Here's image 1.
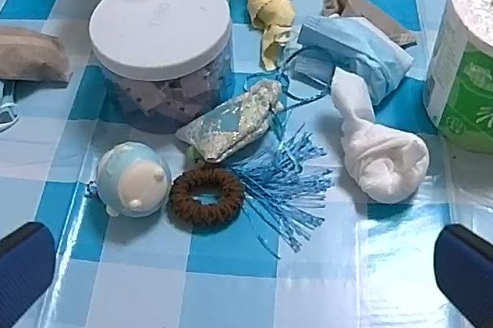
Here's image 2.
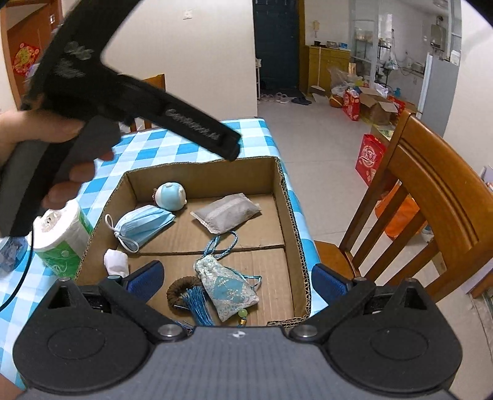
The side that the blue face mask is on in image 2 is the left.
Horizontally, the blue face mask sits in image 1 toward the right.
